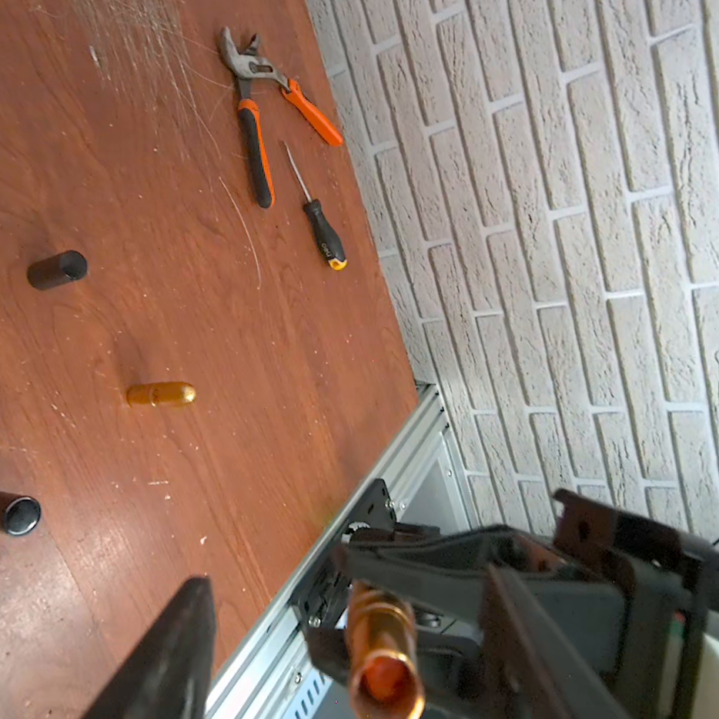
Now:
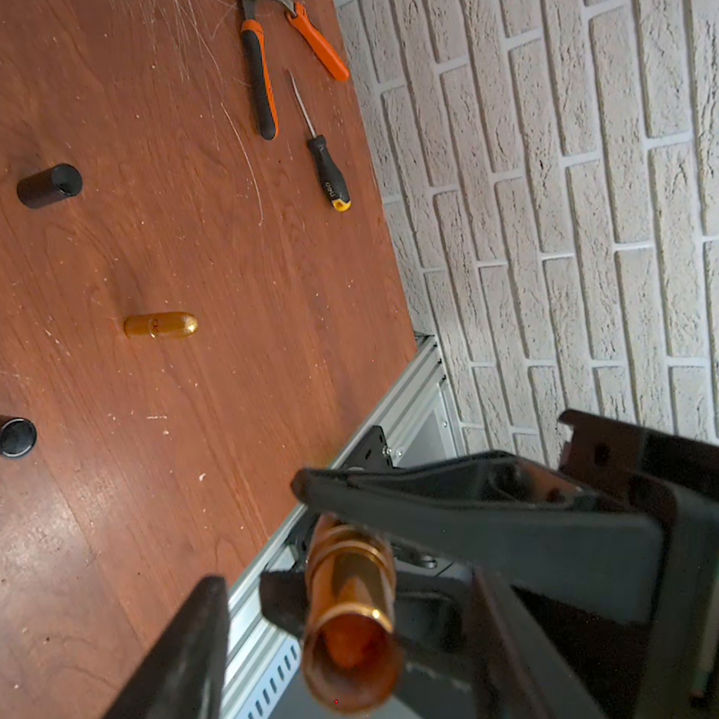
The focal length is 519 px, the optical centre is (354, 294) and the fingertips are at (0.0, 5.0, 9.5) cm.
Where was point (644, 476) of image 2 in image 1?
[613, 551]
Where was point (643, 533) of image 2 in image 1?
[610, 599]
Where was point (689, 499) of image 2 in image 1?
[646, 572]
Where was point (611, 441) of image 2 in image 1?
[591, 520]
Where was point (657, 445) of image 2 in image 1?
[625, 524]
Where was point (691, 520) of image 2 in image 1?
[647, 589]
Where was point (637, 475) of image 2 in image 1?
[608, 550]
